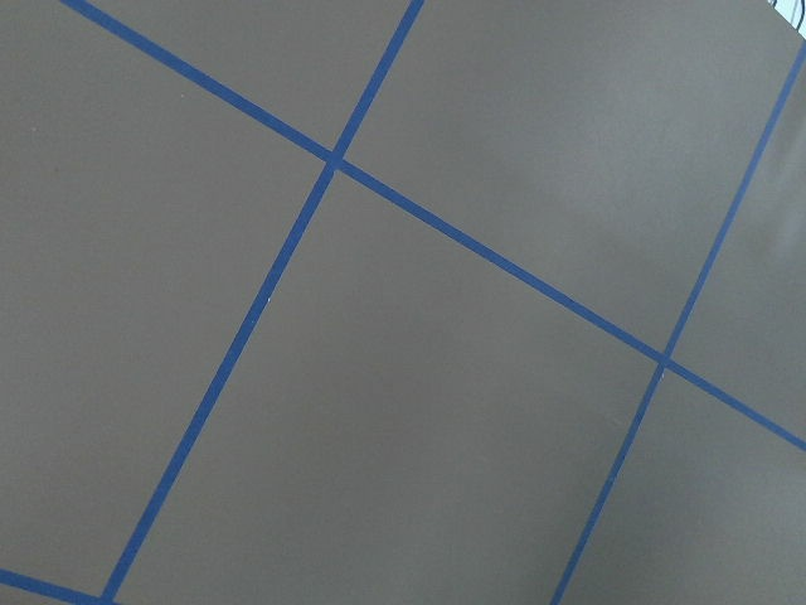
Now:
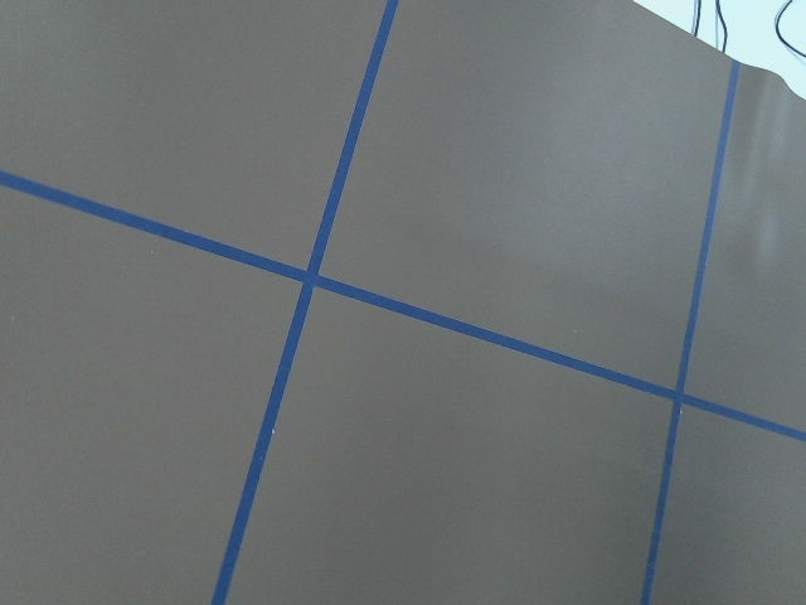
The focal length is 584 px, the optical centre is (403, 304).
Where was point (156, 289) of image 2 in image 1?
[181, 134]
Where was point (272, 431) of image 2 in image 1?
[268, 300]
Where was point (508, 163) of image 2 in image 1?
[554, 90]
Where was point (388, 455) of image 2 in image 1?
[374, 349]
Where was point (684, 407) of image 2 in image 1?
[666, 372]
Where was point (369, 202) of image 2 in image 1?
[408, 97]
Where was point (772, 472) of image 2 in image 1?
[734, 452]
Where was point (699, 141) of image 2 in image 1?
[749, 115]
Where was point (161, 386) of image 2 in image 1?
[169, 231]
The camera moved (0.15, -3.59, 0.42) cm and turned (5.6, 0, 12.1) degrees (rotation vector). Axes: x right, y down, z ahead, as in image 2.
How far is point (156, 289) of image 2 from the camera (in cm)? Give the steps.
Same point in image 1: (181, 134)
Lens distortion: small
With the camera's turn undone = (181, 134) rotated by (-5.6, 0, -12.1) degrees = (161, 243)
Shift in y = 243 - 289 = -46 px
Pixels from centre = 243 - 304 = -61 px
Depth = (focal length · move down - pixels from centre · move ahead) / shift = (584 · (-3.59) - (-61) · 0.42) / (-46) = (-2096.56 - (-25.62)) / (-46) = -2070.94 / (-46) = 45.0 cm
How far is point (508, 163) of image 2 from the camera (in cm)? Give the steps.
Same point in image 1: (554, 90)
Lens distortion: small
With the camera's turn undone = (554, 90) rotated by (-5.6, 0, -12.1) degrees = (508, 127)
Shift in y = 127 - 163 = -36 px
Pixels from centre = 127 - 304 = -177 px
Depth = (focal length · move down - pixels from centre · move ahead) / shift = (584 · (-3.59) - (-177) · 0.42) / (-36) = (-2096.56 - (-74.34)) / (-36) = -2022.22 / (-36) = 56.2 cm
